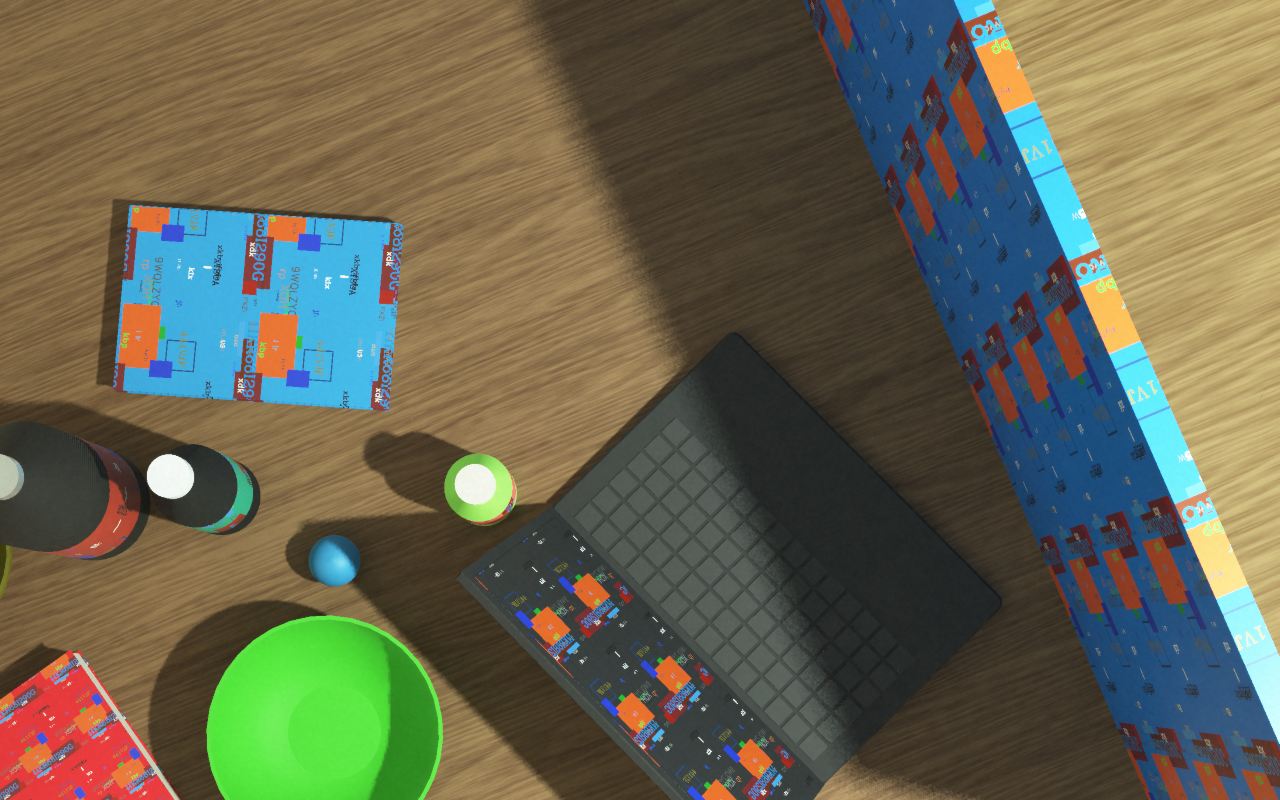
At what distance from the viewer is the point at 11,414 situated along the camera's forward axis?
2.097 metres

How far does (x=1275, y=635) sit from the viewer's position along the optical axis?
299.4 centimetres

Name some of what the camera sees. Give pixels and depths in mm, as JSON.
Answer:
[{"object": "bowl", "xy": [324, 716], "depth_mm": 2068}, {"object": "book", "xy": [258, 307], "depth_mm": 2085}]

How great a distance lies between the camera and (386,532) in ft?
6.843

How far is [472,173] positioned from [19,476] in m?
0.492

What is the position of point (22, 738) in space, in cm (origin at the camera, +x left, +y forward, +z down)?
(47.2, 204.1, 25.9)

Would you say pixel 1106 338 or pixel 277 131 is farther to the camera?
pixel 277 131

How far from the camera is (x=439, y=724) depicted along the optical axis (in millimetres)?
2006

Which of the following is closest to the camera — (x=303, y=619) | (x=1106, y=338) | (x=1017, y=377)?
(x=1106, y=338)

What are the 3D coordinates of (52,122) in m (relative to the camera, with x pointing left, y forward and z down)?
(0.466, 2.120, -0.220)

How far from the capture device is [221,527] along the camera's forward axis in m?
2.015

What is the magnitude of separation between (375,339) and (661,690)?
1.177 ft

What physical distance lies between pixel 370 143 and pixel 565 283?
0.627ft

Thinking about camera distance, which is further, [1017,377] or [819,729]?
[819,729]

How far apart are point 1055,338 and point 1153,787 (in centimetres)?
48.8

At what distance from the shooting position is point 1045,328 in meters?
1.697

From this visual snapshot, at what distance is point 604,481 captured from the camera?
2076mm

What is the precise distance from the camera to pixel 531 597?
76.66 inches
